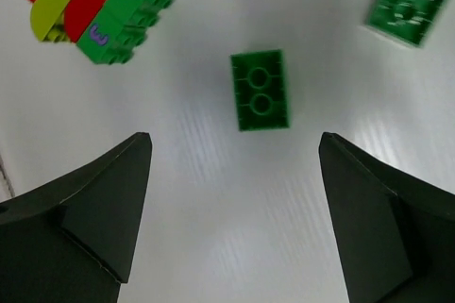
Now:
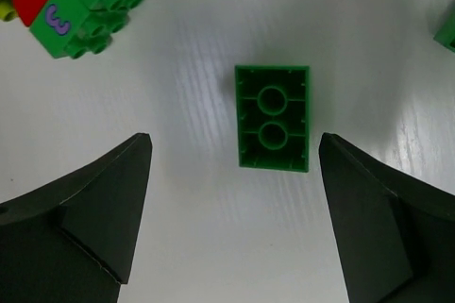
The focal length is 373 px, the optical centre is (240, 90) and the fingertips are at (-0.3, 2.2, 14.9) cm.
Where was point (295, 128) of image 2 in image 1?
[276, 97]
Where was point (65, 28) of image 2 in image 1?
[104, 40]
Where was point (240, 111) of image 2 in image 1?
[236, 89]
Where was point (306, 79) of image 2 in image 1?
[280, 59]
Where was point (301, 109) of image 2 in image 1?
[279, 82]
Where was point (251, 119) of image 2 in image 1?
[245, 94]
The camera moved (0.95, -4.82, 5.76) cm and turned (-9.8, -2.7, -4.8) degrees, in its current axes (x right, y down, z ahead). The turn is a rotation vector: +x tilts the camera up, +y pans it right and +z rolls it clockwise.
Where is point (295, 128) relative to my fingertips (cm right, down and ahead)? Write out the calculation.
Same point in image 1: (276, 97)
Lens distortion: small
Corrected for the turn = (276, 97) rotated by (9.8, 2.7, 4.8) degrees = (296, 36)
Parallax in y = 36 - 128 = -92 px
Pixels from centre = 36 - 90 = -54 px
Depth = (focal length * move down - pixels from centre * move ahead) / parallax = (373 * (-4.82) - (-54) * 5.76) / (-92) = (-1797.86 - (-311.04)) / (-92) = -1486.82 / (-92) = 16.2 cm
Right of the camera = (x - centre x) * depth / focal length = (295 - 240) * 16.2 / 373 = 2.4 cm
Down from the camera = (y - centre y) * depth / focal length = (128 - 90) * 16.2 / 373 = 1.7 cm
From the fingertips = (right, down, depth) - fingertips = (2.4, 1.7, 16.2) - (-0.3, 2.2, 14.9) = (2.7, -0.5, 1.3) cm
Between the fingers? maybe
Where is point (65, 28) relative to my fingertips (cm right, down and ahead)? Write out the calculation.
Same point in image 1: (104, 40)
Lens distortion: small
Corrected for the turn = (104, 40) rotated by (9.8, 2.7, 4.8) degrees = (126, -37)
Parallax in y = -37 - 28 = -65 px
Pixels from centre = -37 - 90 = -127 px
Depth = (focal length * move down - pixels from centre * move ahead) / parallax = (373 * (-4.82) - (-127) * 5.76) / (-65) = (-1797.86 - (-731.52)) / (-65) = -1066.34 / (-65) = 16.4 cm
Right of the camera = (x - centre x) * depth / focal length = (65 - 240) * 16.4 / 373 = -7.7 cm
Down from the camera = (y - centre y) * depth / focal length = (28 - 90) * 16.4 / 373 = -2.7 cm
From the fingertips = (right, down, depth) - fingertips = (-7.7, -2.7, 16.4) - (-0.3, 2.2, 14.9) = (-7.4, -4.9, 1.5) cm
Between the fingers? no
